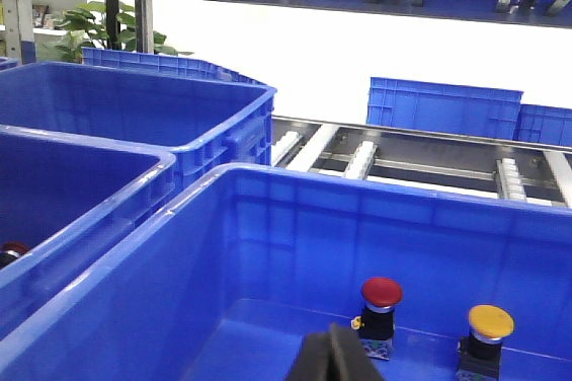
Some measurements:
Input: Stitching this image onto the left end of a panorama, would the box at <145, 369> sit nearer the stitch line than the far edge?
Output: no
Input: If the red button at <383, 293> drifted to the right in the image and the yellow button at <491, 321> didn't move, would the two get closer horizontally?
Output: yes
Input: Measuring sideways from the yellow button at <491, 321>, which edge of the frame, right or left, could a ruler reach only in the longest distance?
Output: left
Input: With columns numbered from the left edge, is the column shift that would bring the box at <145, 369> to the centre positive or negative?
Output: positive
Input: Which way should the gripper drift, left or right, to steer clear of the red button at <383, 293>?
Output: left
